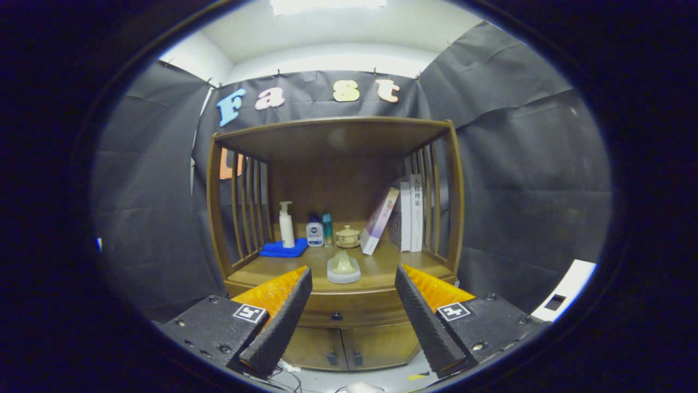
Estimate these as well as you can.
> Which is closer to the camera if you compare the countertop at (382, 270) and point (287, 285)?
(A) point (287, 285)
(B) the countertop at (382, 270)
(A) point (287, 285)
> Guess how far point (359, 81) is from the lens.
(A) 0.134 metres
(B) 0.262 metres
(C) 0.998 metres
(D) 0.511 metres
(C) 0.998 metres
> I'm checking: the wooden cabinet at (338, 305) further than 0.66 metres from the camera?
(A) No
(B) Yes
(A) No
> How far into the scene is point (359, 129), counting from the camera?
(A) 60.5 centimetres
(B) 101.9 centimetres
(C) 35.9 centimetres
(C) 35.9 centimetres
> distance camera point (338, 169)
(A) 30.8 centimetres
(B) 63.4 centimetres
(B) 63.4 centimetres
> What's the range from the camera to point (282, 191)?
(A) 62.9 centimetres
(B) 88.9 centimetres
(A) 62.9 centimetres
